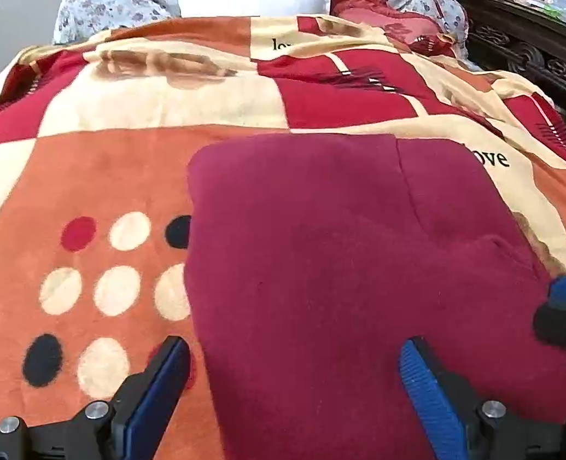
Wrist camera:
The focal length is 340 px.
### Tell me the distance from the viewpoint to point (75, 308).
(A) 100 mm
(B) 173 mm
(B)

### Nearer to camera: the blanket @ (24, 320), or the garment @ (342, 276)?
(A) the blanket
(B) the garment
(B)

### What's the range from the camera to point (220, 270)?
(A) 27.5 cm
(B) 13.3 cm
(B)

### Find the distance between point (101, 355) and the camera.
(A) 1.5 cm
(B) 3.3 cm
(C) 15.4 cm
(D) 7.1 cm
(C)

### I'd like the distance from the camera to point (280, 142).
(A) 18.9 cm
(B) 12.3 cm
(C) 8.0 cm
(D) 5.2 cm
(A)

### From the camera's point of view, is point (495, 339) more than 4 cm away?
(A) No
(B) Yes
(B)

